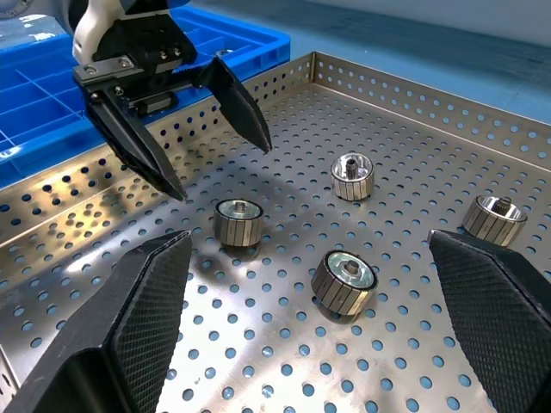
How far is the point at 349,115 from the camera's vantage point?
374 mm

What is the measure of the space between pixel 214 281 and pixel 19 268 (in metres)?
0.140

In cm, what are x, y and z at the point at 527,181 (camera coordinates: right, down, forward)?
(22.5, -2.2, 28.8)

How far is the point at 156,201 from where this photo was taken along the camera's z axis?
283 millimetres

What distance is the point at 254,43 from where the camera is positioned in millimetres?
422

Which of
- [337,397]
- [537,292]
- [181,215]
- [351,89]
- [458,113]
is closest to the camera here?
[537,292]

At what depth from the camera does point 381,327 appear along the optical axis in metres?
0.203

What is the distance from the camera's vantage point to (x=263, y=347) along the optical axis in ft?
0.648

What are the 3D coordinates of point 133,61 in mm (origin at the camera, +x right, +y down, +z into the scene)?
(-76, -82, 189)

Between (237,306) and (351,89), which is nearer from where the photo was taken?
(237,306)

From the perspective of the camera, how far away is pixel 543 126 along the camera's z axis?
0.286m

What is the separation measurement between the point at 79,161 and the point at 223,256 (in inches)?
5.43

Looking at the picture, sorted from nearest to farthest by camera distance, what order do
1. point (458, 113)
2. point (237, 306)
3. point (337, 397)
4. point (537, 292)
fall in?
point (537, 292), point (337, 397), point (237, 306), point (458, 113)

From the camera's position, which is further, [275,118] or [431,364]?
[275,118]

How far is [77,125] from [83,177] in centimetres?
4.2

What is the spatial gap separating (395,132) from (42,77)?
419 millimetres

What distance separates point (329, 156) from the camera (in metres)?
0.320

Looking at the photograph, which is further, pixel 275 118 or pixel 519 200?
pixel 275 118

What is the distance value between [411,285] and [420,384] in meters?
0.062

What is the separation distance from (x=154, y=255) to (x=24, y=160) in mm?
223

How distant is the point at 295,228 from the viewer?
0.261 m

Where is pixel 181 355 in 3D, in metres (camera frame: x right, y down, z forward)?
(-0.050, 0.086, 0.194)

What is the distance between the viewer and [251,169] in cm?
31.0
